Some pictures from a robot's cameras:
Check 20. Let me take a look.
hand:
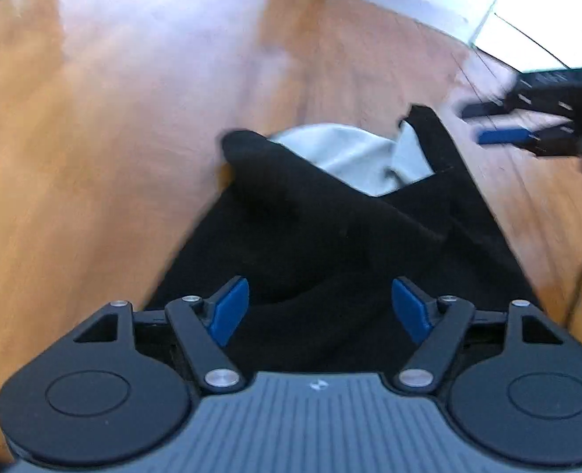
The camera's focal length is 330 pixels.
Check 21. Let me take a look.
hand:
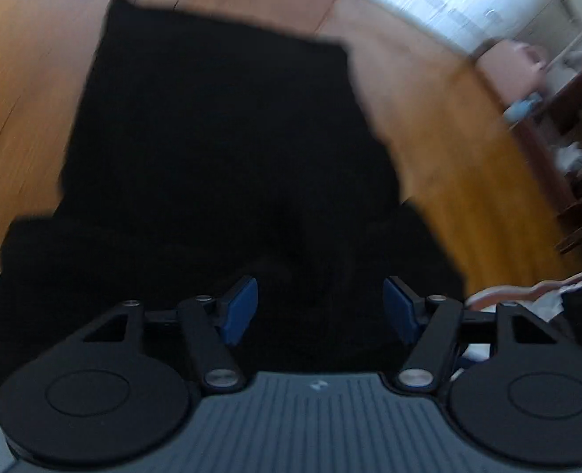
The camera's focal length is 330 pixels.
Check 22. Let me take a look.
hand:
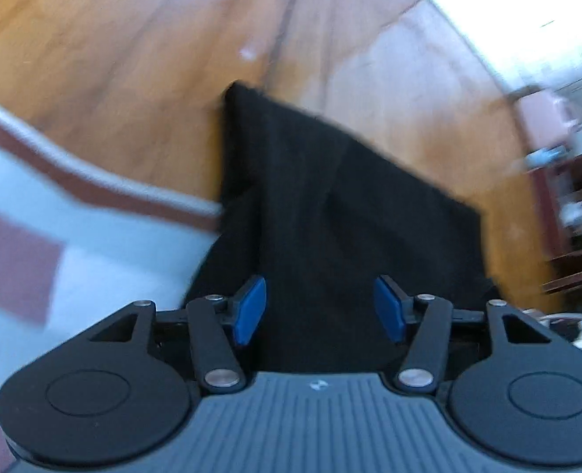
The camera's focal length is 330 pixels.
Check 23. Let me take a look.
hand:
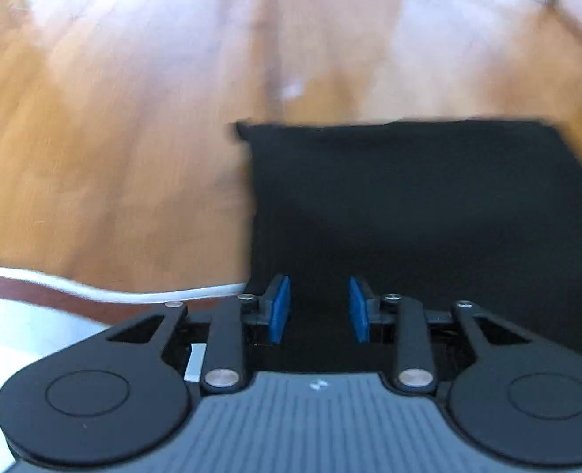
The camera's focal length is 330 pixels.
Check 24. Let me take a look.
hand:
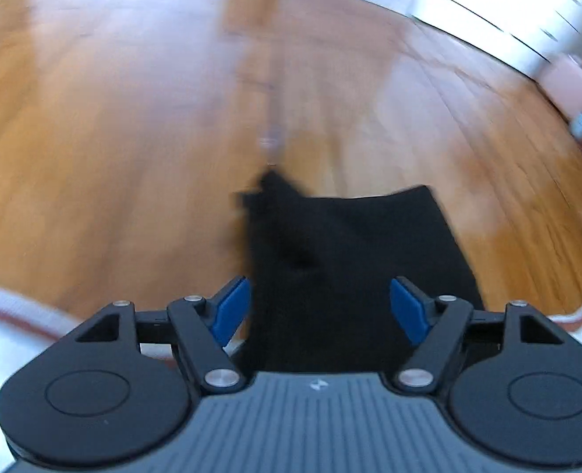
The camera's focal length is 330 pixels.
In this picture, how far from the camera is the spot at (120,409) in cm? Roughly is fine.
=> Roughly 5 centimeters
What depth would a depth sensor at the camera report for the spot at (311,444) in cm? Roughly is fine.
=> Roughly 5 centimeters
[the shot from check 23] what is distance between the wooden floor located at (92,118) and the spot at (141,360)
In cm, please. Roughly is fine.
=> Roughly 35 centimeters
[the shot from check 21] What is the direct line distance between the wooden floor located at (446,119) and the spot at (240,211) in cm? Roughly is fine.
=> Roughly 57 centimeters
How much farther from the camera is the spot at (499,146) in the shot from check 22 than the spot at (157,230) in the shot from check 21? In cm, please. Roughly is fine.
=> 53 centimeters
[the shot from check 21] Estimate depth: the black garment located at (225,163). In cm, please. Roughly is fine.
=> Roughly 30 centimeters
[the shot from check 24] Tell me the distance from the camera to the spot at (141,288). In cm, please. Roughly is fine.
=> Roughly 23 centimeters
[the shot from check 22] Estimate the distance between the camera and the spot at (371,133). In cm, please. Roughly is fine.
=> Roughly 40 centimeters
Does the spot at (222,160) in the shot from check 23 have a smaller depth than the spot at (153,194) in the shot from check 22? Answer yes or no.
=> No
